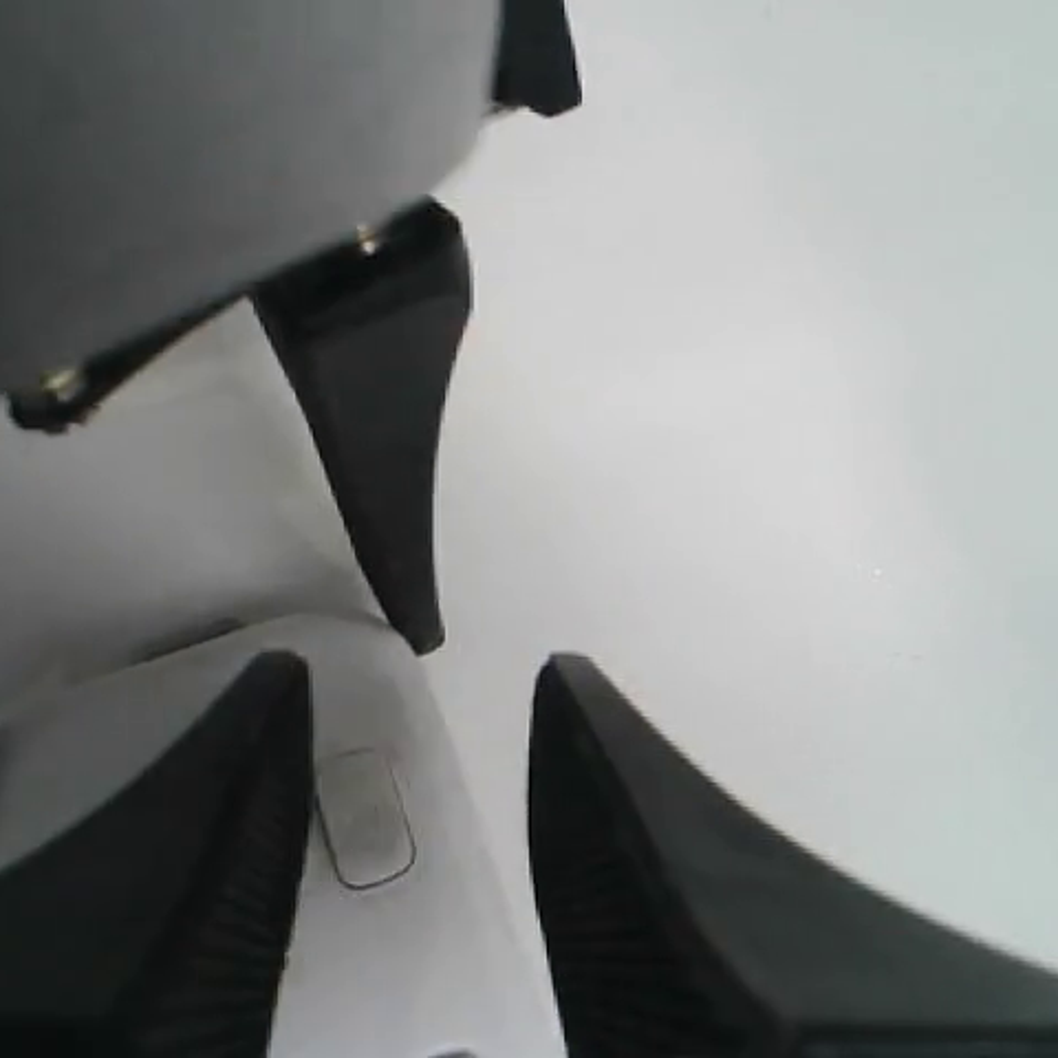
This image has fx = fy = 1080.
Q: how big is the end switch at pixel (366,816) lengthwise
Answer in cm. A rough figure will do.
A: Approx. 2 cm.
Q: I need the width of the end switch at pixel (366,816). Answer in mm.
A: Approx. 12 mm.
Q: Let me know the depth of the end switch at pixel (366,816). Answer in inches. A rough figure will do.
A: Approx. 6 in.
